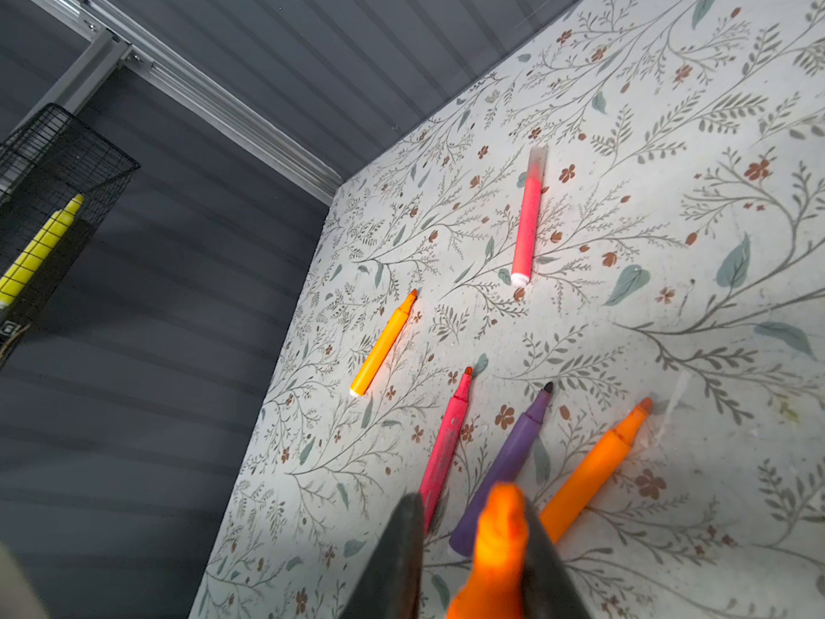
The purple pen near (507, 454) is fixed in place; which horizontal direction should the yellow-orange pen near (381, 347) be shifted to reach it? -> right
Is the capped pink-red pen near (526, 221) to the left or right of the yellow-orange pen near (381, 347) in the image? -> right
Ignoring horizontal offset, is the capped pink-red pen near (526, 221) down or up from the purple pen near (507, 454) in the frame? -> up
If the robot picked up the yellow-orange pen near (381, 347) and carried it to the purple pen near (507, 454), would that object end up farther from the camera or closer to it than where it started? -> closer
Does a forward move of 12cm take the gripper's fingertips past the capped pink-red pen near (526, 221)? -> no
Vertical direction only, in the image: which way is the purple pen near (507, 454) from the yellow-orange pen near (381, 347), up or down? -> down
